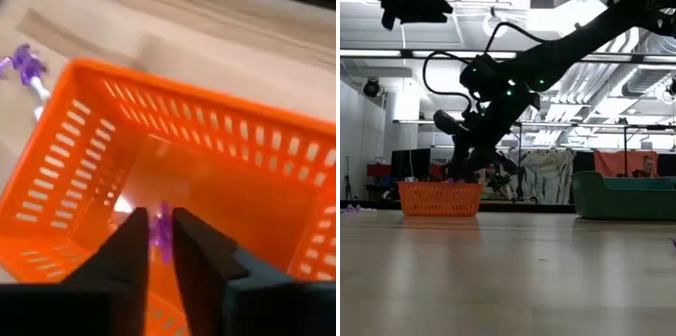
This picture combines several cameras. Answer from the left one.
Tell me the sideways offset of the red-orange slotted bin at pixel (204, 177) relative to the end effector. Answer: 3.0 cm right
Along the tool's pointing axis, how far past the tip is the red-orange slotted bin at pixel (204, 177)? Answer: Roughly 6.5 cm
